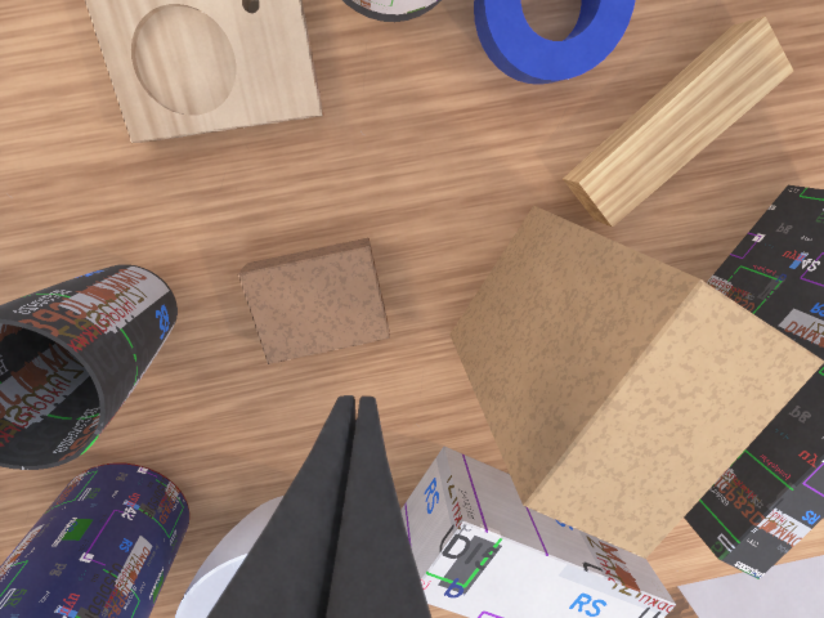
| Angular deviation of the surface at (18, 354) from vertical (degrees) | 4 degrees |
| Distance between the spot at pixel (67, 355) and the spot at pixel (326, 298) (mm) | 112 mm |
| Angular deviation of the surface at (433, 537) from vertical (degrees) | 0 degrees |
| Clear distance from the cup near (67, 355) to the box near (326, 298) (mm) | 35 mm |
